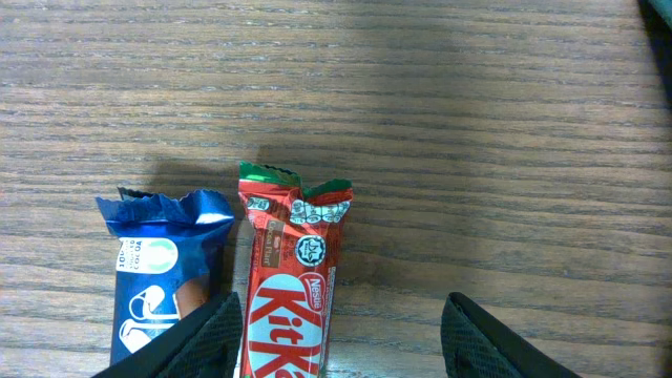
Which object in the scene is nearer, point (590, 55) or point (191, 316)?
point (191, 316)

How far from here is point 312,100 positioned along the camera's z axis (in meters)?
0.129

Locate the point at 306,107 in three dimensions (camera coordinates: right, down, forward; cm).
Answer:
(-1.2, -3.1, 12.9)

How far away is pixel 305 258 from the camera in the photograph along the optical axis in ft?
0.336

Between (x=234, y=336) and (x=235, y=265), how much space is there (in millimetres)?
33

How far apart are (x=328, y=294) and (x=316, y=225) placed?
0.022 metres

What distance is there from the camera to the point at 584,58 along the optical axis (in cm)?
13.2

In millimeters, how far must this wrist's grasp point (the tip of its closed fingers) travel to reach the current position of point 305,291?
11

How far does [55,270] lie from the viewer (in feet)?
0.401

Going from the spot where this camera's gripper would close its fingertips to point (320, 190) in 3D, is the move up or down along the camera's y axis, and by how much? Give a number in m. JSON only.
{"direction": "up", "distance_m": 0.033}

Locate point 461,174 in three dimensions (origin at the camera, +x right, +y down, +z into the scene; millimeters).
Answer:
(46, -5, 127)

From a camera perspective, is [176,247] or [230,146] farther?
[230,146]

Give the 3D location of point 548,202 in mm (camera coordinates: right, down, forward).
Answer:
(78, 5, 126)

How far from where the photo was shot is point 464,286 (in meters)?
0.123

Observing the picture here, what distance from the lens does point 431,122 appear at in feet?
0.422

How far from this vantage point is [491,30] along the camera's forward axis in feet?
0.434

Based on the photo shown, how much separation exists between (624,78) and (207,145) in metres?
0.162

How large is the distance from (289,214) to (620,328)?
0.414 feet

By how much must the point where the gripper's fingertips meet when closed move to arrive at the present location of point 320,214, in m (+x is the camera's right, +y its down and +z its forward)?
(-0.004, -0.026, 0.010)

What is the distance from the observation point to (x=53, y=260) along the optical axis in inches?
4.82

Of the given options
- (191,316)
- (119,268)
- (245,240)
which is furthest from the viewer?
(245,240)

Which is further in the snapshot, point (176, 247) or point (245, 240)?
point (245, 240)

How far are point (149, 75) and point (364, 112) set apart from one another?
8.3 cm

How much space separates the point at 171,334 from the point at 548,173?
5.19 inches

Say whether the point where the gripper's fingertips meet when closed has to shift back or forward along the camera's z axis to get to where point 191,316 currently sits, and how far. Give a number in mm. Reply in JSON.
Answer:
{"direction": "back", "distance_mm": 20}

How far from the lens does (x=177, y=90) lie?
0.129 meters

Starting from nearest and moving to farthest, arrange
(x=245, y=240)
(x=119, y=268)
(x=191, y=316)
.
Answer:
(x=191, y=316) < (x=119, y=268) < (x=245, y=240)
